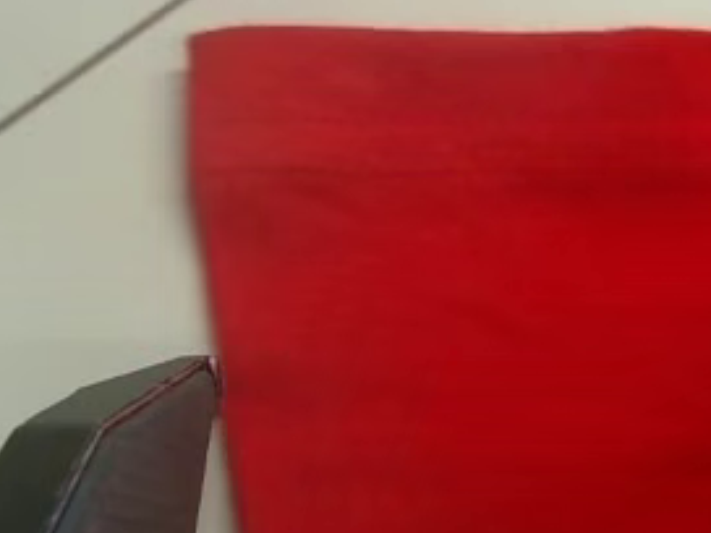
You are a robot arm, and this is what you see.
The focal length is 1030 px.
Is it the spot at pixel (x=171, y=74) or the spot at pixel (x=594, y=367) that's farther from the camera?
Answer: the spot at pixel (x=171, y=74)
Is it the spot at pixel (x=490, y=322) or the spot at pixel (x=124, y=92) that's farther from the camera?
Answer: the spot at pixel (x=124, y=92)
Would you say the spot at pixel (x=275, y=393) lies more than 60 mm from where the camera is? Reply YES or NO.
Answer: YES
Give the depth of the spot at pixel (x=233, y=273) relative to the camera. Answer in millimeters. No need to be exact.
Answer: ~119 mm
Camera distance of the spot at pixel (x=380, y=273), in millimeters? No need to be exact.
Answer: ~108 mm
